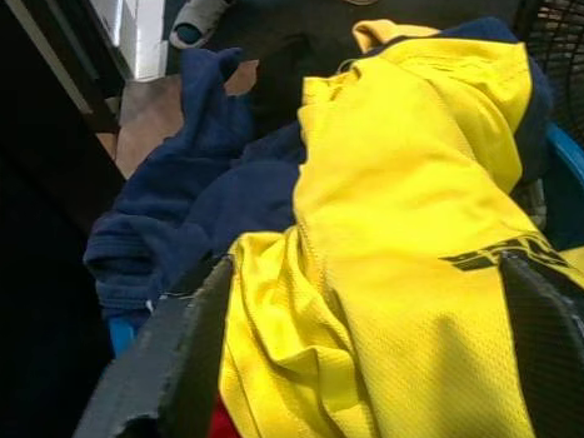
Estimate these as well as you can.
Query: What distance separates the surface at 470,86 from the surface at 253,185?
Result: The straight-line distance between the surface at 470,86 and the surface at 253,185 is 146mm.
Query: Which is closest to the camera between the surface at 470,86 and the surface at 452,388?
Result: Weighing the surface at 470,86 against the surface at 452,388 for camera distance, the nearer is the surface at 452,388.
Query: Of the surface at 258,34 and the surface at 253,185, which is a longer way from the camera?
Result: Of the surface at 258,34 and the surface at 253,185, the one sitting further away is the surface at 258,34.
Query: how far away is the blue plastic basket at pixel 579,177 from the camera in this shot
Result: Judging by eye, the blue plastic basket at pixel 579,177 is 305mm from the camera.
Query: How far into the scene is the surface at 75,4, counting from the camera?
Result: Measured from the camera, the surface at 75,4 is 933mm away.
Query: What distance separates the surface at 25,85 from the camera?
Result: Seen from the camera, the surface at 25,85 lies at a depth of 303mm.
